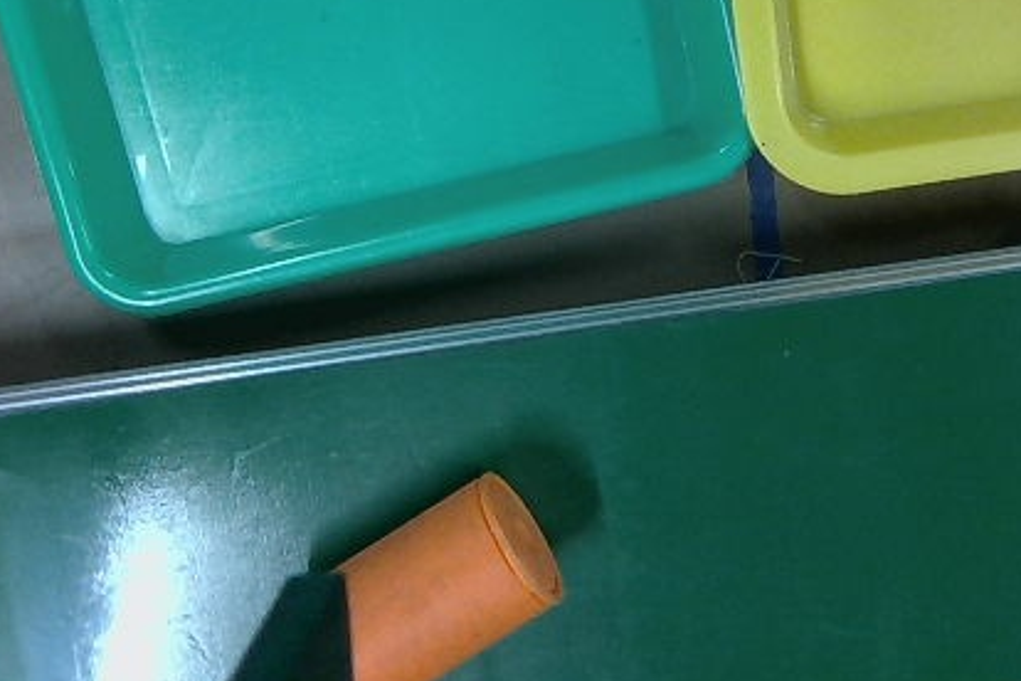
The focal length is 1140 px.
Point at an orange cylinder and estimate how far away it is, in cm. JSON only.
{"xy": [467, 573], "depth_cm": 35.0}
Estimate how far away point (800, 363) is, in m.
0.374
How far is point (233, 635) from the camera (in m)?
0.375
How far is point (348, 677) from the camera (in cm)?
14.5
